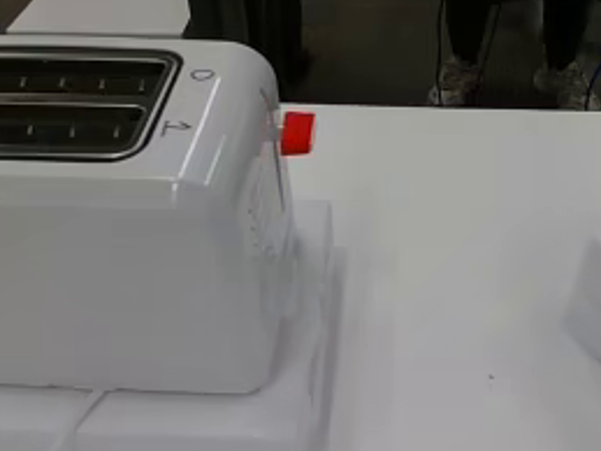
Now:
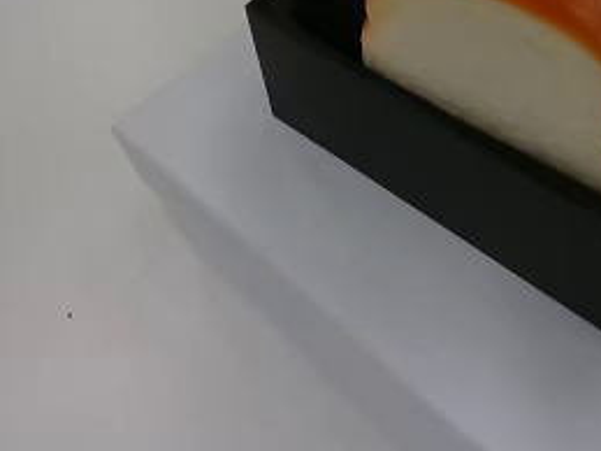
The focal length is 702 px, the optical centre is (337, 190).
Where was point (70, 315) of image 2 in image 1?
[495, 378]
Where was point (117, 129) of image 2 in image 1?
[597, 240]
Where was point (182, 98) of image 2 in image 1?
out of view
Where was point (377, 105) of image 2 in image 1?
out of view
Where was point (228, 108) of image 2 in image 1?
out of view
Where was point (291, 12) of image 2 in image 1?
out of view
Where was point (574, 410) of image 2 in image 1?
out of view
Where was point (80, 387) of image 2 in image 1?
[513, 433]
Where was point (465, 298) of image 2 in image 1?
out of view
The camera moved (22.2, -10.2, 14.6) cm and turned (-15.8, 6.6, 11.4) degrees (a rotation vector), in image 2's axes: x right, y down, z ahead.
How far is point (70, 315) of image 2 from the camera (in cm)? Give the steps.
In image 1: (495, 378)
Lens distortion: small
Without the rotation = (495, 378) rotated by (15.8, -6.6, -11.4) degrees = (422, 154)
Disparity in x = 422 − 70 = 352 px
Pixels from centre = 422 − 337 = 85 px
Depth = (focal length × move right − pixels from centre × move ahead) / disparity = (702 × 22.2 − 85 × 14.6) / 352 = (15584.4 − 1241) / 352 = 14343.4 / 352 = 40.7 cm
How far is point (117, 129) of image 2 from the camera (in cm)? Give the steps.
In image 1: (597, 240)
Lens distortion: small
Without the rotation = (597, 240) rotated by (15.8, -6.6, -11.4) degrees = (500, 2)
Disparity in x = 500 − 117 = 383 px
Pixels from centre = 500 − 337 = 163 px
Depth = (focal length × move right − pixels from centre × move ahead) / disparity = (702 × 22.2 − 163 × 14.6) / 383 = (15584.4 − 2379.8) / 383 = 13204.6 / 383 = 34.5 cm
